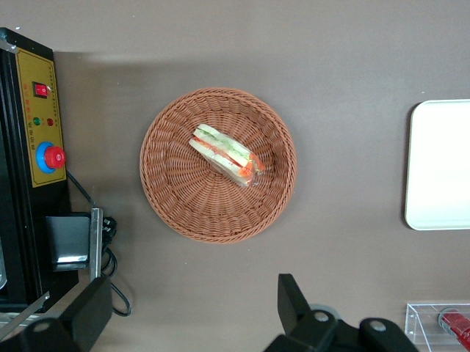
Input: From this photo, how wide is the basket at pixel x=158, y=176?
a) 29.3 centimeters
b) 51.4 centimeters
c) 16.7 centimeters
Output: a
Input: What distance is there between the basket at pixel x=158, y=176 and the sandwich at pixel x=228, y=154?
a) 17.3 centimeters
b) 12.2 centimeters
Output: a
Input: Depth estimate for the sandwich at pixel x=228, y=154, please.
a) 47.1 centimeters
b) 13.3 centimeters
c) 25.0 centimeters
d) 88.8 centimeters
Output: a
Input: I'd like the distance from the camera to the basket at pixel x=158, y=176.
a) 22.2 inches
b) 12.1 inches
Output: a
